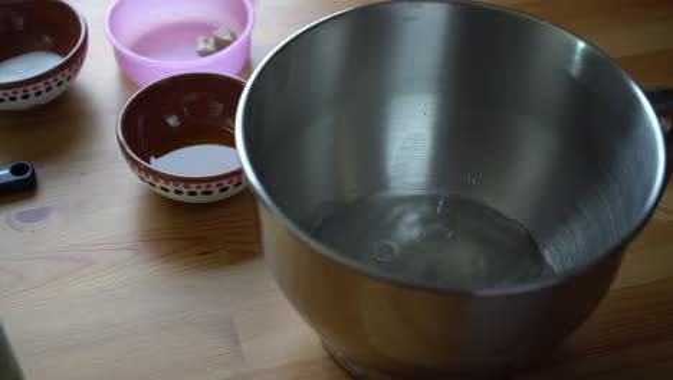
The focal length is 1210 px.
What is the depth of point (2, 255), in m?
0.860
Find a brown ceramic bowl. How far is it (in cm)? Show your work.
Pixel: (184, 137)
Edge pixels: (168, 77), (202, 202)
Span in the image = √((202 − 168)² + (202 − 77)²) = 130 px
True span ≈ 10.0 cm
Depth = focal length × true span ÷ span in the image = 1210 × 10.0 ÷ 130 = 93.1 cm
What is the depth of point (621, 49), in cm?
102.3
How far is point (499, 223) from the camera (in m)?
0.889
